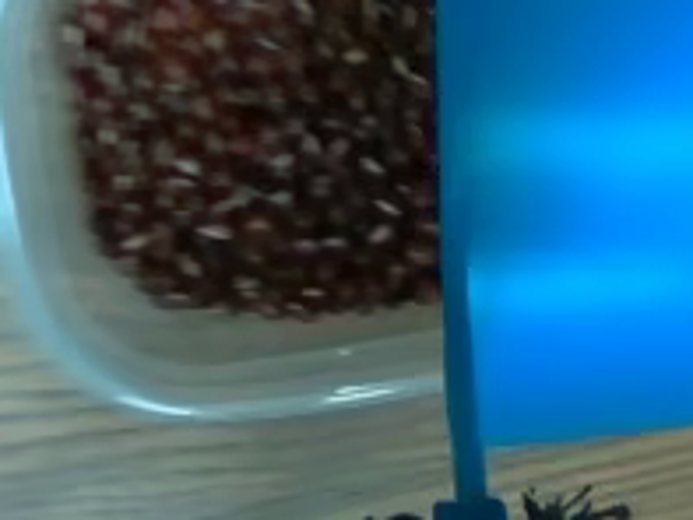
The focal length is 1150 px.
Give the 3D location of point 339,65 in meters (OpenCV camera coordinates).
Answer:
(-0.001, -0.044, 0.256)

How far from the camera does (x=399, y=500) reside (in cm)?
33.0

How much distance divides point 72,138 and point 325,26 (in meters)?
0.06

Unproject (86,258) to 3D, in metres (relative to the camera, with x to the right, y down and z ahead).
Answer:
(-0.063, -0.001, 0.296)

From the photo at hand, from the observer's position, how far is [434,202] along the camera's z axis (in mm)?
262

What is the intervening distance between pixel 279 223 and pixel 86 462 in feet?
0.33

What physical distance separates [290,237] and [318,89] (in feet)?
0.11

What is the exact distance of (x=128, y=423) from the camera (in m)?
0.32

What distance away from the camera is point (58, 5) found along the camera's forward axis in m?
0.26

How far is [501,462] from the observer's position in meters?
0.33

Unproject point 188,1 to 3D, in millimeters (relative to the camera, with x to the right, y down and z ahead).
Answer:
(-34, -57, 253)

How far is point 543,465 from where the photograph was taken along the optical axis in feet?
1.09

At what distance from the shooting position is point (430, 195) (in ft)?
0.86

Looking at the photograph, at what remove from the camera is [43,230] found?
294 mm

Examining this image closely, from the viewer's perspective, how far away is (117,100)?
257 mm
